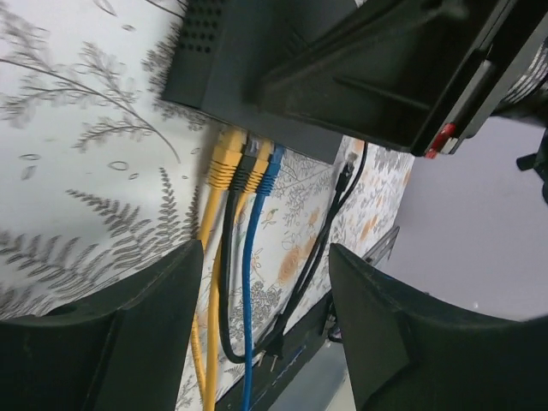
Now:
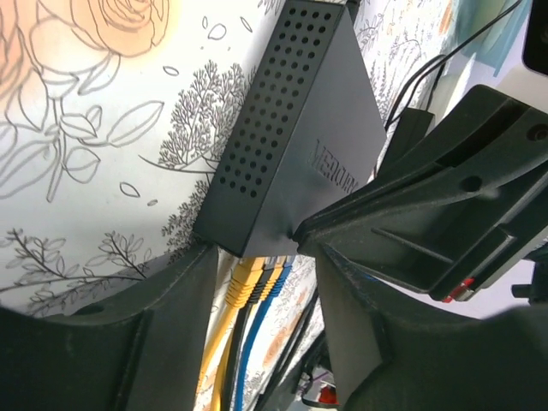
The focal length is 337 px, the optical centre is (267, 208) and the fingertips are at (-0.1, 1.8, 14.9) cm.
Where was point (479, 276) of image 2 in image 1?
[460, 121]
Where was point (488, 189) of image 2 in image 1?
[452, 4]
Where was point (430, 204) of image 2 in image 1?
[389, 34]
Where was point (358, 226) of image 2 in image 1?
[317, 73]
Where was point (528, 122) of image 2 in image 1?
out of view
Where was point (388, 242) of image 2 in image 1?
[356, 94]
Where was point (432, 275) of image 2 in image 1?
[413, 130]
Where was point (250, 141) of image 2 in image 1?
out of view
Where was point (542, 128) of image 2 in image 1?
out of view
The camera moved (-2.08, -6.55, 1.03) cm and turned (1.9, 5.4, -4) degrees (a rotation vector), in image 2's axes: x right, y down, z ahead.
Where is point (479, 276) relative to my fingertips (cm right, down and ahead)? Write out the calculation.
In image 1: (460, 121)
Lens distortion: small
With the camera's turn undone = (460, 121) rotated by (-1.9, -5.4, 4) degrees = (424, 148)
Shift in y = 148 - 276 = -128 px
Pixels from centre = 148 - 208 = -60 px
Depth = (focal length · move down - pixels from centre · move ahead) / shift = (337 · (-6.55) - (-60) · 1.03) / (-128) = (-2207.35 - (-61.8)) / (-128) = -2145.55 / (-128) = 16.8 cm
Right of the camera = (x - centre x) · depth / focal length = (479 - 267) · 16.8 / 337 = 10.6 cm
Down from the camera = (y - centre y) · depth / focal length = (276 - 208) · 16.8 / 337 = 3.4 cm
From the fingertips = (right, down, depth) - fingertips = (10.6, 3.4, 16.8) - (-0.1, 1.8, 14.9) = (10.7, 1.6, 1.9) cm
Is that point where the fingertips would close? no
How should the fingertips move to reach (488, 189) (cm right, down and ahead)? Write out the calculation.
In image 1: (452, 4)
Lens distortion: small
With the camera's turn undone = (452, 4) rotated by (-1.9, -5.4, 4) degrees = (422, 39)
Shift in y = 39 - 189 = -150 px
Pixels from centre = 39 - 208 = -169 px
Depth = (focal length · move down - pixels from centre · move ahead) / shift = (337 · (-6.55) - (-169) · 1.03) / (-150) = (-2207.35 - (-174.07)) / (-150) = -2033.28 / (-150) = 13.6 cm
Right of the camera ≈ 9.1 cm
Down from the camera ≈ -0.8 cm
From the fingertips = (right, down, depth) - fingertips = (9.1, -0.8, 13.6) - (-0.1, 1.8, 14.9) = (9.2, -2.6, -1.3) cm
Is that point where the fingertips would close? no
